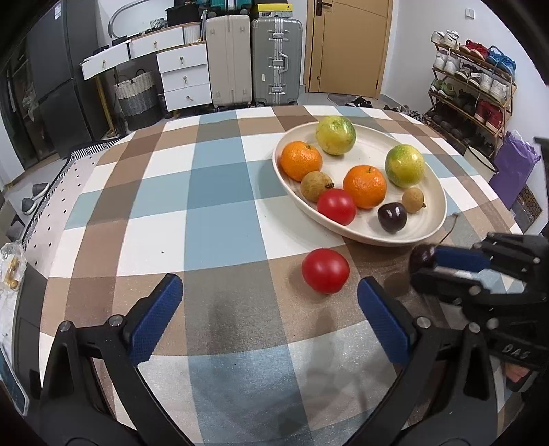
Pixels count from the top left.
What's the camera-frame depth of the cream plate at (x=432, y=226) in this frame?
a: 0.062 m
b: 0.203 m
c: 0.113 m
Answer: b
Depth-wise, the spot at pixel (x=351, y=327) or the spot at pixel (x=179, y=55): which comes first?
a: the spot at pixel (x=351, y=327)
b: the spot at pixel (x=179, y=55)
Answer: a
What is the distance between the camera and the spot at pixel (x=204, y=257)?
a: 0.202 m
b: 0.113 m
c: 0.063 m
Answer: a
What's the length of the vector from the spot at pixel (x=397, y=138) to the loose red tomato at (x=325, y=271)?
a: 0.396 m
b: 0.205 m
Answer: a
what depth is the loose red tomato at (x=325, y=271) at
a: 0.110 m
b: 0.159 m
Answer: b
